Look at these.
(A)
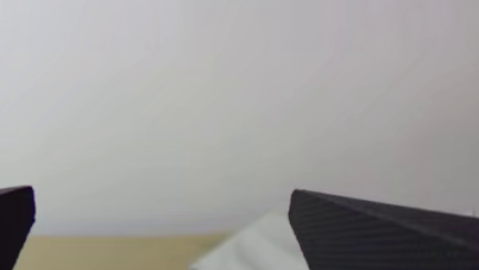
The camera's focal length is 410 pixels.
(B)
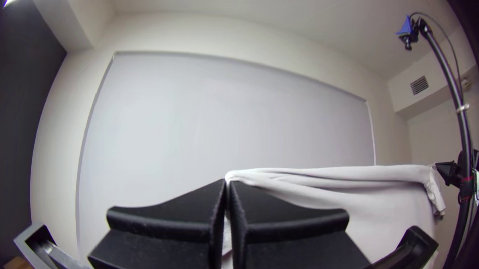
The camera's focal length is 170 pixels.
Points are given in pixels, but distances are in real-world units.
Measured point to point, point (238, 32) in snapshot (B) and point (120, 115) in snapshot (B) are 81.9 cm apart.
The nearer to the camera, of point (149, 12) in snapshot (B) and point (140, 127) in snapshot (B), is point (140, 127) in snapshot (B).
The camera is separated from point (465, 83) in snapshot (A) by 59.9 cm.
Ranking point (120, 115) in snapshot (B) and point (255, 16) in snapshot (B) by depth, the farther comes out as point (255, 16) in snapshot (B).
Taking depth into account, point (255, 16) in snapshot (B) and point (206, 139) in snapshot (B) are 84.0 cm apart.
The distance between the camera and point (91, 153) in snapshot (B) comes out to 63.7 cm.
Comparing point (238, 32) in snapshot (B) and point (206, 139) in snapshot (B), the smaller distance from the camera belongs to point (206, 139) in snapshot (B).
